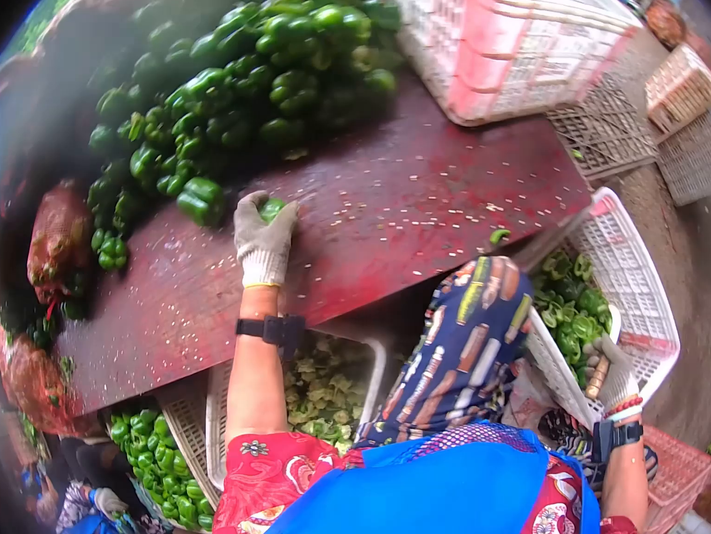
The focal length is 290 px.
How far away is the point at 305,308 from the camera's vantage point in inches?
17.21

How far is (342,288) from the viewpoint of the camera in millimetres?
435

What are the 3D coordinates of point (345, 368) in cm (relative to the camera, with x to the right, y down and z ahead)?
(-2.7, 25.3, 68.4)

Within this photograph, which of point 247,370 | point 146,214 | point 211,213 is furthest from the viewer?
point 146,214

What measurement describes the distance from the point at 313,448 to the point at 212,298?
330 mm

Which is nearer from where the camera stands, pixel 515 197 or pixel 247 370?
pixel 247 370

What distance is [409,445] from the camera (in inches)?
11.13

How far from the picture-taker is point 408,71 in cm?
46.1

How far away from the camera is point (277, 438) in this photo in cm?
26.6

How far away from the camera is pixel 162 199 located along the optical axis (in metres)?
0.521

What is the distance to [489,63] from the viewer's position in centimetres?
28.2

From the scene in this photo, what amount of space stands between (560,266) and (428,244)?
496 mm

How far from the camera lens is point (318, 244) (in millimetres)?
454

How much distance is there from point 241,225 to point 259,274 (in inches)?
3.10

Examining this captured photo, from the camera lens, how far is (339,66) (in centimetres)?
39.0

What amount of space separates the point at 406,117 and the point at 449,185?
15.4 centimetres

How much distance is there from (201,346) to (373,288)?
33.9 centimetres

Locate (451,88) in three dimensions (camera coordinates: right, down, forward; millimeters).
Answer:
(150, -291, 376)

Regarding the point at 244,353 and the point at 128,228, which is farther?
the point at 128,228

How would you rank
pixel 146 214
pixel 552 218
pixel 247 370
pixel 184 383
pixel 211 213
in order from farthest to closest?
pixel 184 383 > pixel 146 214 > pixel 211 213 > pixel 552 218 > pixel 247 370

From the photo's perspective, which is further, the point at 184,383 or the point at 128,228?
the point at 184,383

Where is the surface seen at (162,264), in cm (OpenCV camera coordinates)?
(-41.4, -1.3, 50.9)

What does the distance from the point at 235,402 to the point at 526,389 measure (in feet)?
2.395
